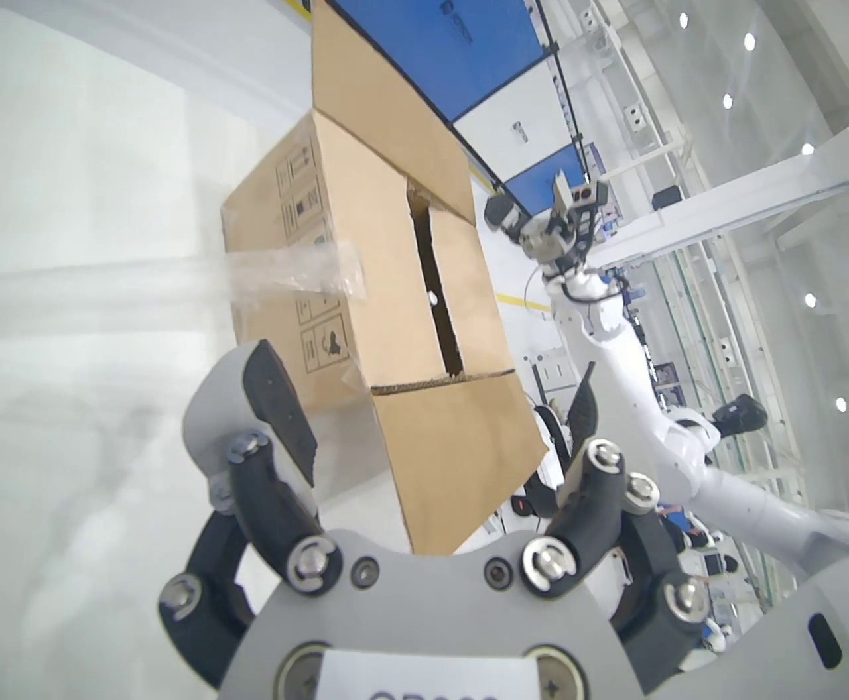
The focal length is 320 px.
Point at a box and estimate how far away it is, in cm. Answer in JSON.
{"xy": [434, 378], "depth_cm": 28.3}
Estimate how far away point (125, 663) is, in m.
0.18
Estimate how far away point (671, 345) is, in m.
6.96
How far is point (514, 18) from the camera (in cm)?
213.5
